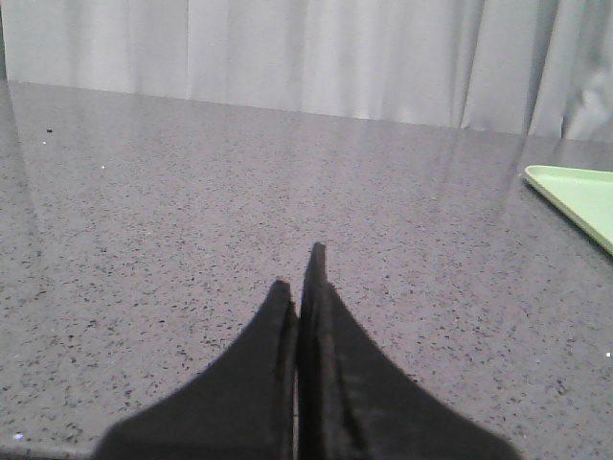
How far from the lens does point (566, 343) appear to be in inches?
10.38

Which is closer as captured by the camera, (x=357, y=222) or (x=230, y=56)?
(x=357, y=222)

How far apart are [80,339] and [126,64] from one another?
0.606 metres

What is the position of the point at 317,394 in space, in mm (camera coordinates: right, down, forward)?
(2, 32, 82)

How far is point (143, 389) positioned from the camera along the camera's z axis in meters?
0.204

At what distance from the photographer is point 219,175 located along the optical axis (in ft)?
1.488

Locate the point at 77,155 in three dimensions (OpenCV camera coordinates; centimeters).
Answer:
(-22.6, -5.2, 46.5)

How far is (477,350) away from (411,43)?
1.862ft

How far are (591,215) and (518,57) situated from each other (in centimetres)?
36.0

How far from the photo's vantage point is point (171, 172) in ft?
1.473

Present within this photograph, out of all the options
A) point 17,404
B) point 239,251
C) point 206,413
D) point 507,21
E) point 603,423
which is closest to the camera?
point 206,413

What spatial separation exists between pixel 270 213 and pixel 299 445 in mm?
296

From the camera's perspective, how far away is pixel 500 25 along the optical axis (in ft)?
2.271

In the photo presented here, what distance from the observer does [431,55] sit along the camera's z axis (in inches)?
28.27

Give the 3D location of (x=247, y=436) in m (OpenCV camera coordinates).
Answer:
(-0.007, 0.027, 0.057)

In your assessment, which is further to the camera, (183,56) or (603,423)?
(183,56)

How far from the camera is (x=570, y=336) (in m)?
0.270

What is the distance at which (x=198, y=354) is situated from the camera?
0.743ft

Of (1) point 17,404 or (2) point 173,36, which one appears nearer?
(1) point 17,404

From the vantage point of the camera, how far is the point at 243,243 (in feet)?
1.089

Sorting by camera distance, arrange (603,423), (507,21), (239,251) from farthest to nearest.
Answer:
(507,21), (239,251), (603,423)

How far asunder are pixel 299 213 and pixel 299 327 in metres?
0.275

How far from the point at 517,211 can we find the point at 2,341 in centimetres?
40.9
